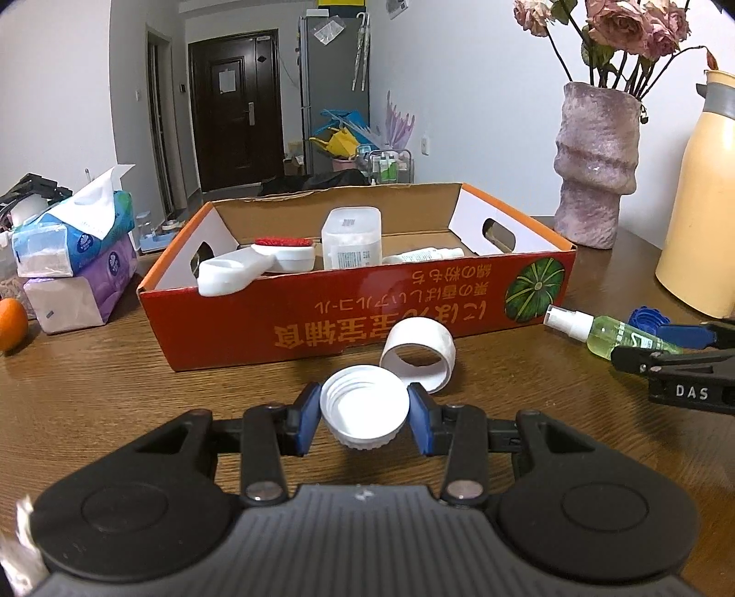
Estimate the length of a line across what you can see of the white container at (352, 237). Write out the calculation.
Real size: about 4.2 cm
Opposite edges: (320, 239), (381, 236)
Size in pixels = sqrt((381 - 320)^2 + (239 - 236)^2) = 61 px
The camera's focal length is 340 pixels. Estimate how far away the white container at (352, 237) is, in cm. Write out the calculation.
Distance = focal length * real size / size in pixels = 340 * 4.2 / 61 = 23.4 cm
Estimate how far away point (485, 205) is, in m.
0.376
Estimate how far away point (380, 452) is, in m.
0.179
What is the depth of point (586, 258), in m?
0.398
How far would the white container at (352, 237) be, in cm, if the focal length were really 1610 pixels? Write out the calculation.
Distance = focal length * real size / size in pixels = 1610 * 4.2 / 61 = 110.9 cm
